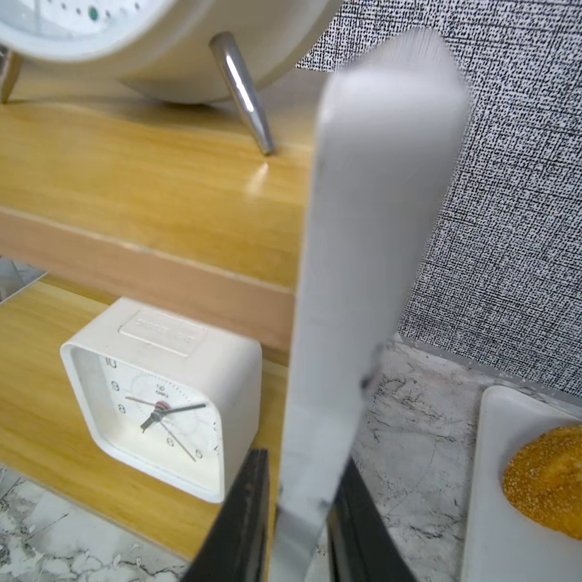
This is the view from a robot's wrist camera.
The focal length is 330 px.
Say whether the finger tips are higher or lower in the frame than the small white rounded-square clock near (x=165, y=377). Lower.
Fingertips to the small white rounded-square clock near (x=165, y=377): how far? 2.7 inches.
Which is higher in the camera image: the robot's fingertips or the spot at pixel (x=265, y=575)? The robot's fingertips.
